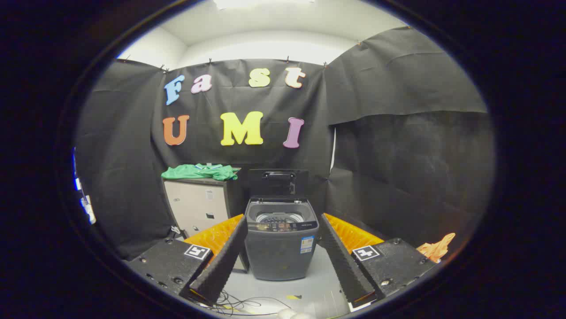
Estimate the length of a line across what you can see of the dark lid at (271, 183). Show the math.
True size ≈ 34.8 cm
Edges: (250, 183), (306, 183)
Apparent size = 306 − 250 = 56 px
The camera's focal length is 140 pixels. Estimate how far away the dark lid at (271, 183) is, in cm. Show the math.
Distance = focal length × true size ÷ apparent size = 140 × 34.8 ÷ 56 = 87.0 cm
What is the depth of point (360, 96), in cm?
77.1
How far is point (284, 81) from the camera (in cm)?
110.8
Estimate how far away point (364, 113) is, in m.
0.767
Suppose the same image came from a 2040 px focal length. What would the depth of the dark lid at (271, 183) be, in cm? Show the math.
Distance = focal length × true size ÷ apparent size = 2040 × 34.8 ÷ 56 = 1267.7 cm
